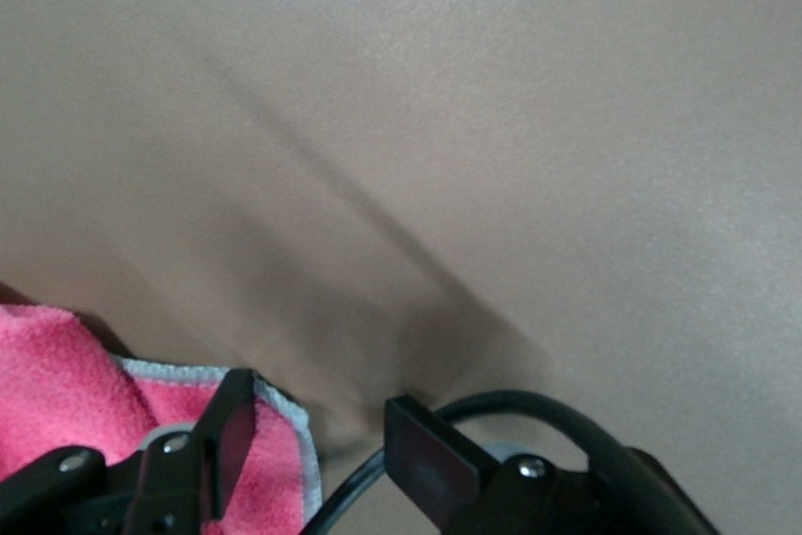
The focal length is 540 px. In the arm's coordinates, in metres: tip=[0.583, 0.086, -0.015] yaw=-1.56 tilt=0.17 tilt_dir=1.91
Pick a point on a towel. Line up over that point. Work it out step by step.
Towel: pixel (18, 383)
Where the gripper would land: (328, 400)
Offset right in the image ≈ -0.080 m
Offset up in the image ≈ 0.015 m
Image right, in the arm's axes = (cos(yaw), sin(yaw)) = (cos(-1.56), sin(-1.56)) = (0.011, -1.000)
Image up, in the arm's axes = (-sin(yaw), cos(yaw)) = (1.000, 0.011)
Move = offset right * image right + offset up * image up = -0.080 * (0.011, -1.000) + 0.015 * (1.000, 0.011) = (0.014, 0.080) m
New position = tip + move = (0.583, 0.086) + (0.014, 0.080) = (0.597, 0.166) m
Distance to move = sqrt(0.014^2 + 0.080^2) = 0.081 m
Already lined up (within 0.02 m)? 0.081 >= 0.02, so no
